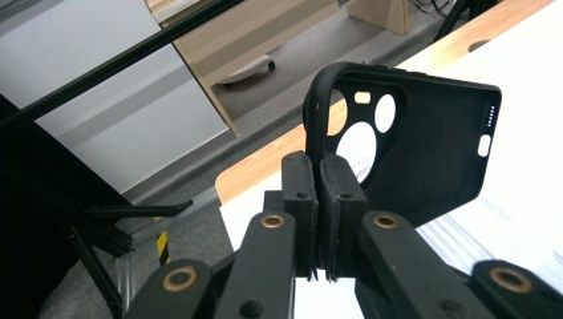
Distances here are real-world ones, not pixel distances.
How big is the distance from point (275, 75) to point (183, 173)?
2.881 ft

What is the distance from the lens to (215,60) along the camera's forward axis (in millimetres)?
1381

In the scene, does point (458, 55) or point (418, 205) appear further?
point (458, 55)

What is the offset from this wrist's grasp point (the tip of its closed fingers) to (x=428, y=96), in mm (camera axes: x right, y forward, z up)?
(73, 50, 43)

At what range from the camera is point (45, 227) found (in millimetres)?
1112

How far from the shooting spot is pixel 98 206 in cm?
121.6

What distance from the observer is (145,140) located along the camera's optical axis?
1421 millimetres

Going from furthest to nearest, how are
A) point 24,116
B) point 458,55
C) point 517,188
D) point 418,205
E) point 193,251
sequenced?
point 193,251, point 24,116, point 458,55, point 517,188, point 418,205

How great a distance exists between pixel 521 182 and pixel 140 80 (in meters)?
1.346

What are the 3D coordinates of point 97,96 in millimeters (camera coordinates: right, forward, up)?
(-793, 1226, 270)

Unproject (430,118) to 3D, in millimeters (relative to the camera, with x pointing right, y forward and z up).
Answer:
(87, 168, 24)

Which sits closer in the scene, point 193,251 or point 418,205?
point 418,205

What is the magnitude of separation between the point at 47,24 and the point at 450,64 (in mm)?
1276

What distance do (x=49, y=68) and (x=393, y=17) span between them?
1738 mm

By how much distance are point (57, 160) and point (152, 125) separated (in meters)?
0.426

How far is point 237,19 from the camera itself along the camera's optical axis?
130.8 cm

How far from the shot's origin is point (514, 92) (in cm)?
41.0

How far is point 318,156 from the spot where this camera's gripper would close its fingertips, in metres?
0.011

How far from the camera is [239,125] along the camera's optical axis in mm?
1695

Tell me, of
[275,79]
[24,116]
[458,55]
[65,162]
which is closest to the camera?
[458,55]

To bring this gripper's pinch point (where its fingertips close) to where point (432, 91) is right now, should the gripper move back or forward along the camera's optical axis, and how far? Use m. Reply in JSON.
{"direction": "forward", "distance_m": 0.050}

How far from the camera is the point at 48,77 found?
43.20 inches

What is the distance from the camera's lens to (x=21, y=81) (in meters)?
1.069

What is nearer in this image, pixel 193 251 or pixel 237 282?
pixel 237 282

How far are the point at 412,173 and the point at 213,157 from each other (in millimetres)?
1487

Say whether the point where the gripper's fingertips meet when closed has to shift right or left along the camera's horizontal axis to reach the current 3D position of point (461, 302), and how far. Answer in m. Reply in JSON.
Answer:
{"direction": "right", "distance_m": 0.020}

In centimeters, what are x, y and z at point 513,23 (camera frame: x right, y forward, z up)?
(43.2, 53.6, 25.5)
